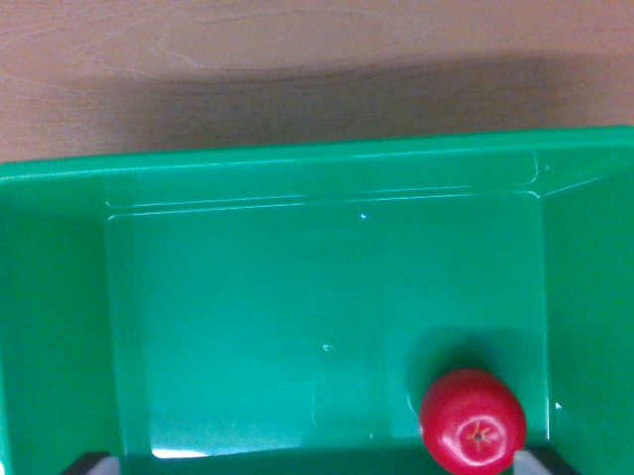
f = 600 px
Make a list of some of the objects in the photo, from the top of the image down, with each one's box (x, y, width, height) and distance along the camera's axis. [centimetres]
green plastic bin: [0, 128, 634, 347]; 48.0 cm
red tomato: [420, 368, 107, 107]; 41.5 cm

